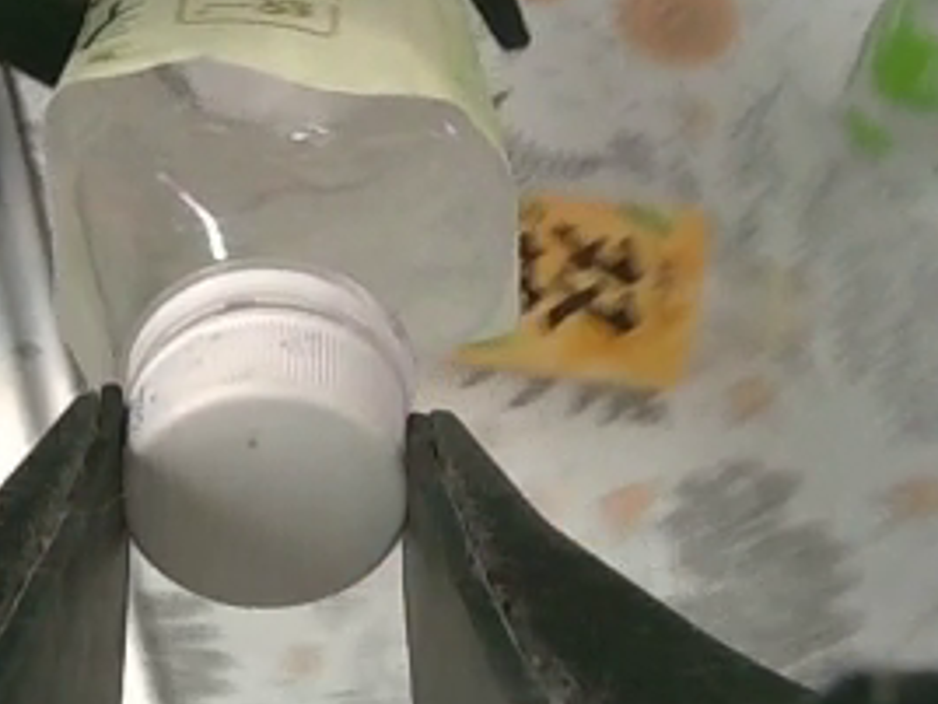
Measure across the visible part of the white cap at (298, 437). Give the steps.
Actual size ≈ 2.7 cm
Opposite edges: (131, 437), (404, 437)
Size in the image = 404 − 131 = 273 px
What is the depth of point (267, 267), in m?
0.148
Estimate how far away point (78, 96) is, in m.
0.168
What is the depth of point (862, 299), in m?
0.485
